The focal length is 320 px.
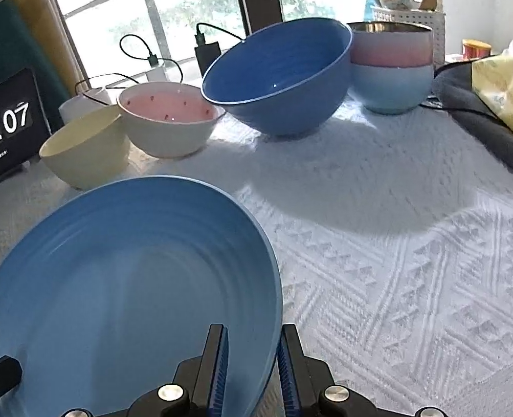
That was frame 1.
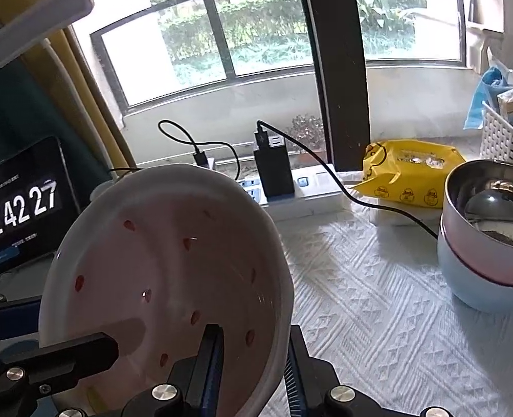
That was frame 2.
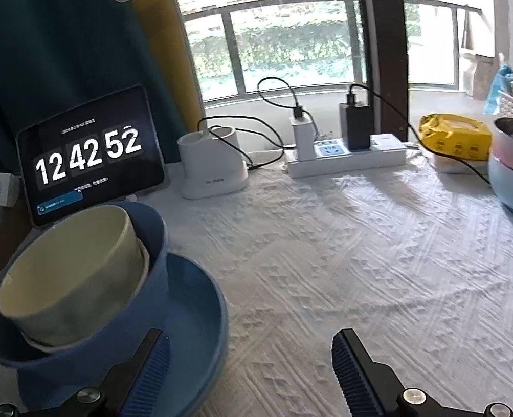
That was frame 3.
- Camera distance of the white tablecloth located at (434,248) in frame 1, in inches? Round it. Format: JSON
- {"estimate_in": 7}
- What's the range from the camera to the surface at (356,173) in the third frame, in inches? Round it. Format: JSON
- {"estimate_in": 17}
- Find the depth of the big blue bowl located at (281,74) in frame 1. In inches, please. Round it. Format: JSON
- {"estimate_in": 14}
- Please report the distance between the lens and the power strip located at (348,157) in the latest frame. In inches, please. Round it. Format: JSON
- {"estimate_in": 17}
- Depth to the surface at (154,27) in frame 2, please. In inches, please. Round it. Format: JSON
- {"estimate_in": 64}
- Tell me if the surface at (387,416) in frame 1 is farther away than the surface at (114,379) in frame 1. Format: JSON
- {"estimate": false}
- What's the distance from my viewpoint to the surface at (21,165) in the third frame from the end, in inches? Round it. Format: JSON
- {"estimate_in": 17}
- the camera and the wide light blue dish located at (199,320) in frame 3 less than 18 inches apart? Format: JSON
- {"estimate": true}
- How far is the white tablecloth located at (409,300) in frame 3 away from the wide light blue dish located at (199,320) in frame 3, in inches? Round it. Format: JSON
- {"estimate_in": 7}
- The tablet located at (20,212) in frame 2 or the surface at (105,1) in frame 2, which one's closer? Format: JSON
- {"estimate": "tablet located at (20,212) in frame 2"}
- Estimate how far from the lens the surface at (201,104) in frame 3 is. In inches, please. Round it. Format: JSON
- {"estimate_in": 20}
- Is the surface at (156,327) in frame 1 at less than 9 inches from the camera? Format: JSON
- {"estimate": true}
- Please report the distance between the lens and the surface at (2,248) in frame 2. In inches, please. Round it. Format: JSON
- {"estimate_in": 16}
